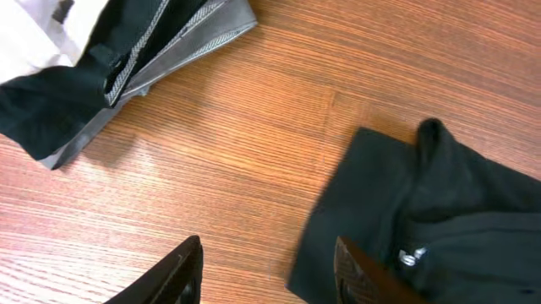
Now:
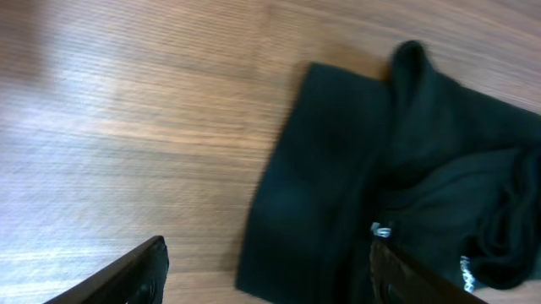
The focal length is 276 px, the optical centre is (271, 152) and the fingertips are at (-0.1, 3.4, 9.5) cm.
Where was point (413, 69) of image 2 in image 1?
[434, 136]
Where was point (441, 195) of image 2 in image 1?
[463, 241]
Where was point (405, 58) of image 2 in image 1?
[428, 129]
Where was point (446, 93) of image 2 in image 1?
[465, 158]
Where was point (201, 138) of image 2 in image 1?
[283, 174]
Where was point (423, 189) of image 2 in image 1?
[446, 231]
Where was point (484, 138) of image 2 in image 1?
[502, 200]
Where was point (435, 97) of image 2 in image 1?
[454, 159]
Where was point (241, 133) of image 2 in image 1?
[309, 173]
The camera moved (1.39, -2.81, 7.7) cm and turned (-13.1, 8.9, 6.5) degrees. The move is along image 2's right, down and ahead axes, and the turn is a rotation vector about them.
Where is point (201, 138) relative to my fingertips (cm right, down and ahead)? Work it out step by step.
Same point in image 1: (283, 174)
Lens distortion: small
With the camera's turn undone = (283, 174) rotated by (13.1, -8.9, -6.5) degrees = (239, 111)
Disparity in x = 239 − 201 = 38 px
Pixels from centre = 239 − 271 = -32 px
Depth = (focal length × move right − pixels from centre × move ahead) / disparity = (276 × 1.39 − (-32) × 7.7) / 38 = (383.64 − (-246.4)) / 38 = 630.04 / 38 = 16.6 cm
Right of the camera = (x − centre x) × depth / focal length = (201 − 271) × 16.6 / 276 = -4.2 cm
Down from the camera = (y − centre y) × depth / focal length = (138 − 152) × 16.6 / 276 = -0.8 cm
Offset = (right, down, depth) − fingertips = (-4.2, -0.8, 16.6) − (-0.1, 3.4, 9.5) = (-4.1, -4.2, 7.1) cm
Is that point where the fingertips would close? no
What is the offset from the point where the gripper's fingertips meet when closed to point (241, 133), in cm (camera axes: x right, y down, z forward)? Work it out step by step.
Same point in image 1: (309, 173)
Lens distortion: small
With the camera's turn undone = (309, 173) rotated by (13.1, -8.9, -6.5) degrees = (264, 108)
Disparity in y = 108 − 133 = -25 px
Pixels from centre = 108 − 152 = -44 px
Depth = (focal length × move down − pixels from centre × move ahead) / disparity = (276 × (-2.81) − (-44) × 7.7) / (-25) = (-775.56 − (-338.8)) / (-25) = -436.76 / (-25) = 17.5 cm
Right of the camera = (x − centre x) × depth / focal length = (241 − 271) × 17.5 / 276 = -1.9 cm
Down from the camera = (y − centre y) × depth / focal length = (133 − 152) × 17.5 / 276 = -1.2 cm
Offset = (right, down, depth) − fingertips = (-1.9, -1.2, 17.5) − (-0.1, 3.4, 9.5) = (-1.8, -4.6, 8.0) cm
Is that point where the fingertips would close? no
